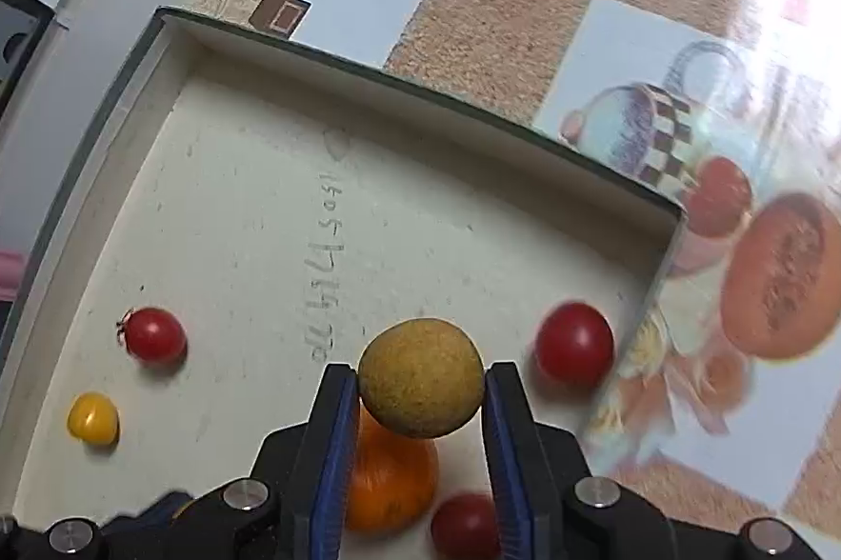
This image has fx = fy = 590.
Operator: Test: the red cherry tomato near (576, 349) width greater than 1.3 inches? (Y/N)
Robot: N
